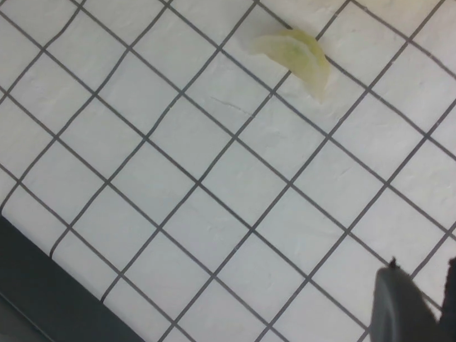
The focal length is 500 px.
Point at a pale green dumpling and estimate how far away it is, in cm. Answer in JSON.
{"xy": [294, 55], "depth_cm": 32.5}
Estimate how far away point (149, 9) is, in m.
0.361
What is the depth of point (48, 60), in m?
0.368
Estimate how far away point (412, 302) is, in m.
0.093
